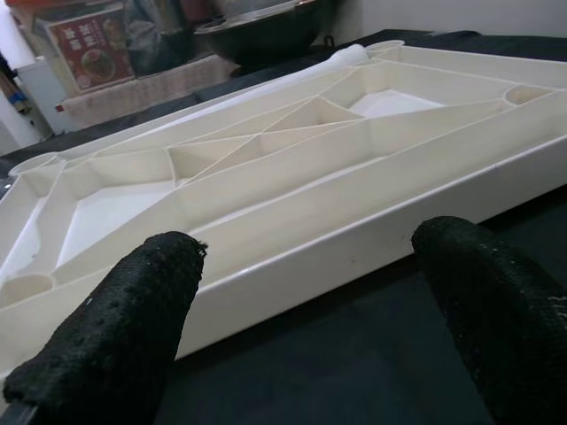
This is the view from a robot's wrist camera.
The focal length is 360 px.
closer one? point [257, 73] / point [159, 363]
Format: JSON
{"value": "point [159, 363]"}
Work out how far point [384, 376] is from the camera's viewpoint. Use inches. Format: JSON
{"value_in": 5.7}
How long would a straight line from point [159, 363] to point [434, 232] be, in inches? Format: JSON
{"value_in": 2.8}
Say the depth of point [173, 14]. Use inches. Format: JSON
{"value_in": 39.3}
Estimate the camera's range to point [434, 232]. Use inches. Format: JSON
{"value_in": 3.6}
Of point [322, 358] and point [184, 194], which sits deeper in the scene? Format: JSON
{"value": "point [184, 194]"}
